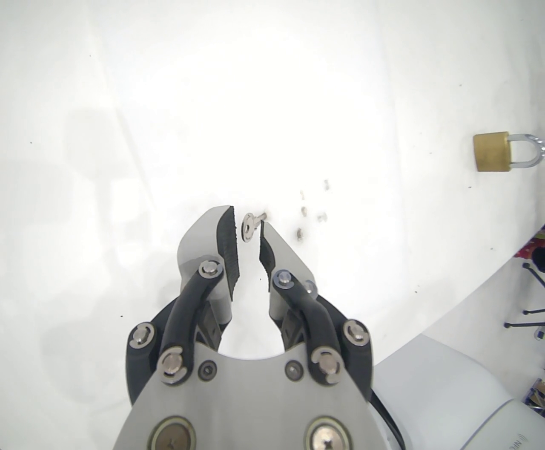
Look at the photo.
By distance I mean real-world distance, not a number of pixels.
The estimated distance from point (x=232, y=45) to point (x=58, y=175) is 0.13 meters.
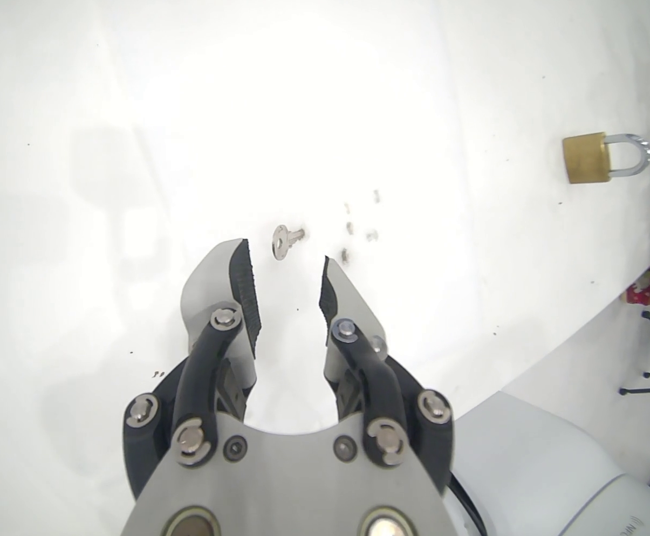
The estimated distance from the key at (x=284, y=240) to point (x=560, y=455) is 0.41 meters.
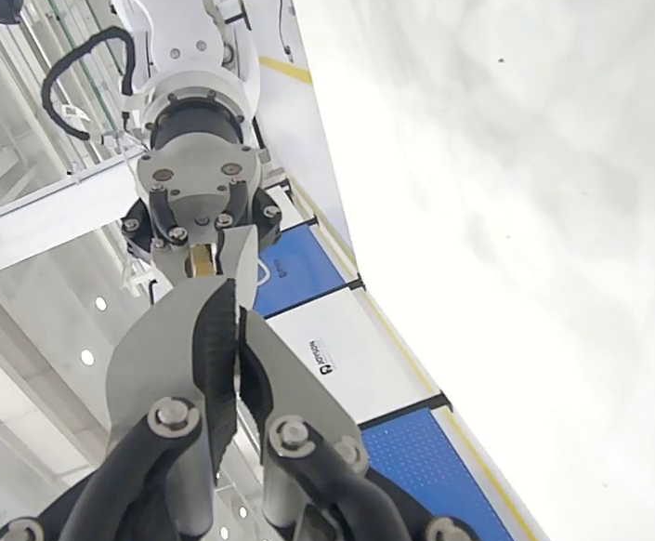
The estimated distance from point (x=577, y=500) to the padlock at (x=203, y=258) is 0.36 meters.
